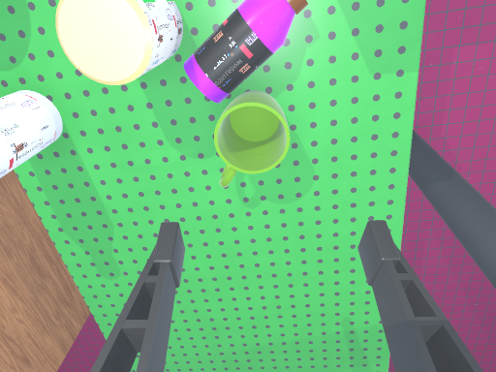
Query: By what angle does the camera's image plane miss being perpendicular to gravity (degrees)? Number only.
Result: 30
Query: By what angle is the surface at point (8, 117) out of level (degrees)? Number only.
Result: 90
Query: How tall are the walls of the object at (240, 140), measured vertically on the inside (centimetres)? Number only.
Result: 6.5
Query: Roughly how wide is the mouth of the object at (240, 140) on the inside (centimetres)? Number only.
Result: 6.8
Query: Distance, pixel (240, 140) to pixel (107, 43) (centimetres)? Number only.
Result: 17.8
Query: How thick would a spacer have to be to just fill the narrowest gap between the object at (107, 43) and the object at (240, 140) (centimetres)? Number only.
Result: 7.3
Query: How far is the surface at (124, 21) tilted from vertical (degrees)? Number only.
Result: 90
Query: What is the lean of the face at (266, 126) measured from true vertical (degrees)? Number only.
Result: 90
